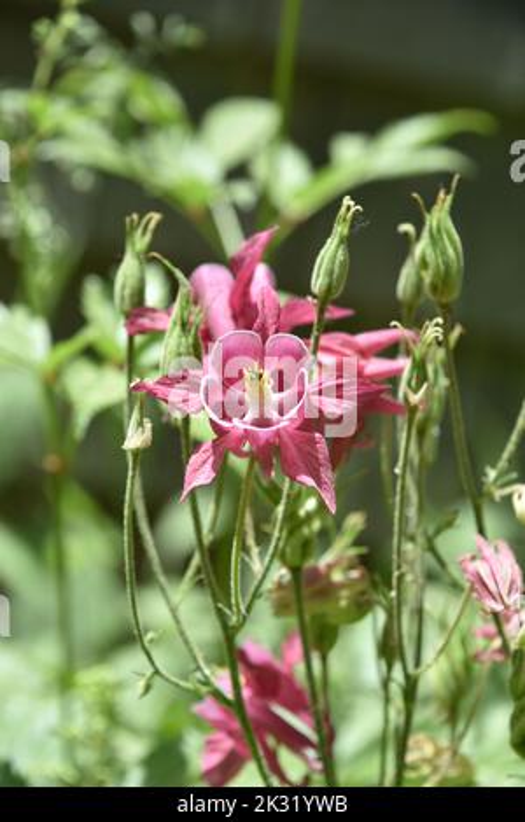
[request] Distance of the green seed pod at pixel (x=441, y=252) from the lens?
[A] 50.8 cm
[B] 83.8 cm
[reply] A
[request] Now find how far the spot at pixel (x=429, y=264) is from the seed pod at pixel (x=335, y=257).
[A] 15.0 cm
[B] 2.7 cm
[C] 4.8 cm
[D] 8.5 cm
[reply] B
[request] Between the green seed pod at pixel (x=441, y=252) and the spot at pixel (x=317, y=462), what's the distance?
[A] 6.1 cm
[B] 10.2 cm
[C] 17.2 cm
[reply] A
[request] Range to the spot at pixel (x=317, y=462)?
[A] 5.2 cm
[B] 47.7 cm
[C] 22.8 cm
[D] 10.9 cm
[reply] B
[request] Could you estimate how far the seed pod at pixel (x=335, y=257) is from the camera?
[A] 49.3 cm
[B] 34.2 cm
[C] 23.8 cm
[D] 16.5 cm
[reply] A
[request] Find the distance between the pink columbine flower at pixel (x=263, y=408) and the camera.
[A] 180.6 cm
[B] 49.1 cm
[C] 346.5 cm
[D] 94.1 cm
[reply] B
